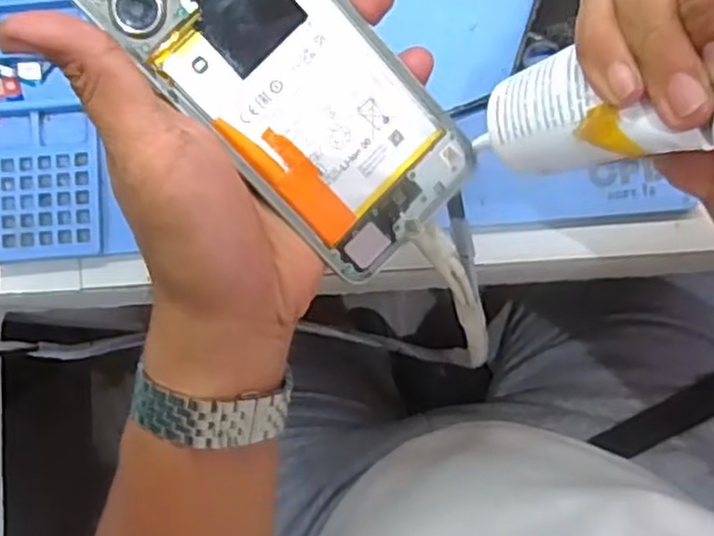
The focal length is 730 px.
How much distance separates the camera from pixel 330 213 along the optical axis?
288 millimetres

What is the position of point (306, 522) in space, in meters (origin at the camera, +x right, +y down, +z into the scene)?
(-0.037, 0.182, 0.519)

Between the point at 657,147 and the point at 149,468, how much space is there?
0.712ft

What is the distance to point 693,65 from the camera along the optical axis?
0.210 metres

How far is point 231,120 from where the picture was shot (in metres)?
0.274

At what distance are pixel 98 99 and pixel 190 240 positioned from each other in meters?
0.054

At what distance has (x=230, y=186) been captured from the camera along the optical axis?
252mm

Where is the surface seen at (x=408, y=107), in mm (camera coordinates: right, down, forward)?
(19, -63, 291)

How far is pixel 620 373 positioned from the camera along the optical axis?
1.777 ft

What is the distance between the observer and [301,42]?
27.9 centimetres

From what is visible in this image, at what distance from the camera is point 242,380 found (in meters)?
0.288

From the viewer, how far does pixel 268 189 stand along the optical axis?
0.281 m

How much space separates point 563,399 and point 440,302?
0.586 metres

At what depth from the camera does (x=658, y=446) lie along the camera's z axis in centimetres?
50.3

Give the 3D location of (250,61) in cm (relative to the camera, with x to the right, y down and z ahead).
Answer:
(-4.1, -7.7, 27.6)

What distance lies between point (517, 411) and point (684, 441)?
112 mm
